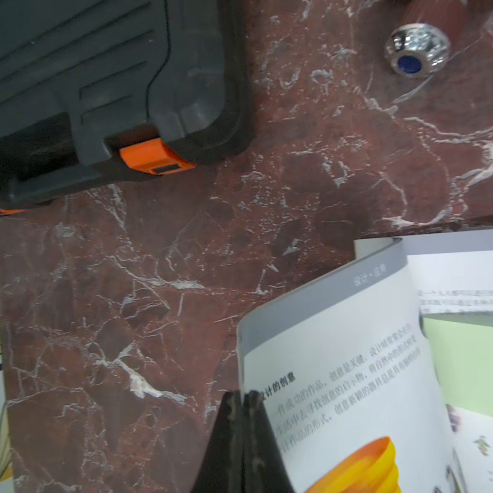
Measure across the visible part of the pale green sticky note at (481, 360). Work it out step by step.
True size ≈ 5.5 cm
Opposite edges: (473, 411), (488, 326)
Apparent size = √((488 - 473)² + (411 - 326)²) = 86 px
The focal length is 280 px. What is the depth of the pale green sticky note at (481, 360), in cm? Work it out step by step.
Depth = focal length × true size / apparent size = 280 × 5.5 / 86 = 17.9 cm
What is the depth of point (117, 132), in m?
0.189
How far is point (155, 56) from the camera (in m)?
0.176
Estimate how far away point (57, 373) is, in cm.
32.4
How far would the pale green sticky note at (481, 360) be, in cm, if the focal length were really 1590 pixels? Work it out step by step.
Depth = focal length × true size / apparent size = 1590 × 5.5 / 86 = 101.7 cm
